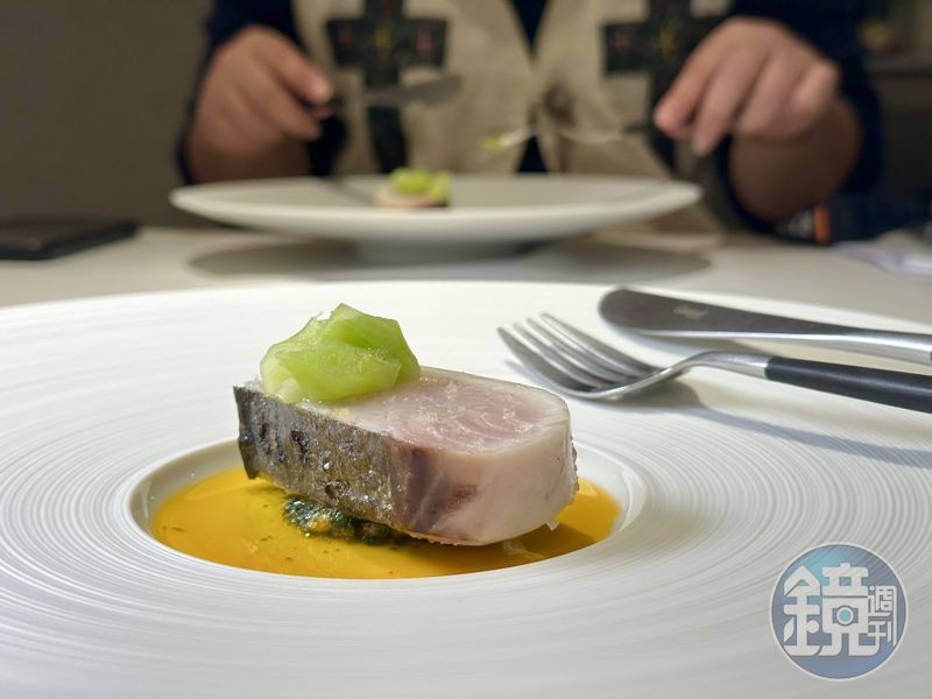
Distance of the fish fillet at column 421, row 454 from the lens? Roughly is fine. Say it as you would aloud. Thirty-eight centimetres
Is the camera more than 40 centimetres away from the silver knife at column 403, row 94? Yes
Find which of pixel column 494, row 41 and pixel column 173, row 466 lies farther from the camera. Pixel column 494, row 41
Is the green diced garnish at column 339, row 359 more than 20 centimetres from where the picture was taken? Yes
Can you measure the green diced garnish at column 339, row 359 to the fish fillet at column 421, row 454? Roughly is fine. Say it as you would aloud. Four centimetres
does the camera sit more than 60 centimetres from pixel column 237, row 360 No
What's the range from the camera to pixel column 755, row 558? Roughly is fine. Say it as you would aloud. Thirty-five centimetres
